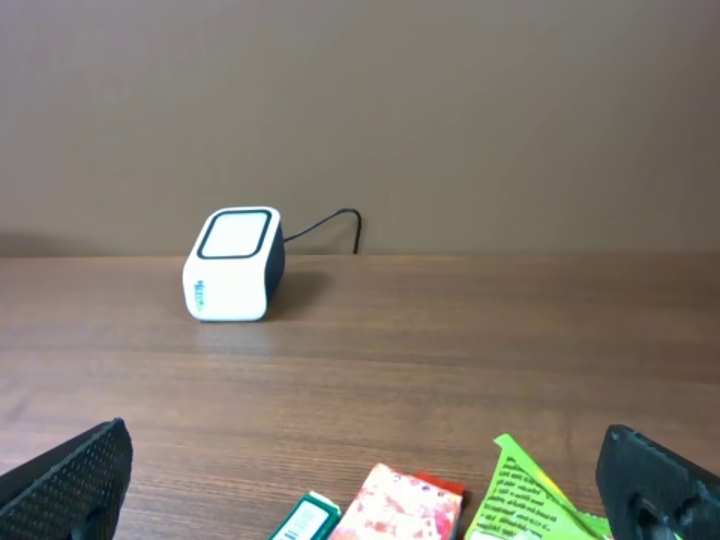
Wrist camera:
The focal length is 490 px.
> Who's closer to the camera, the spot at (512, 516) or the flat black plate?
not in this picture
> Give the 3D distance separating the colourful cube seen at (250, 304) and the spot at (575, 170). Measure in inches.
can't see any colourful cube
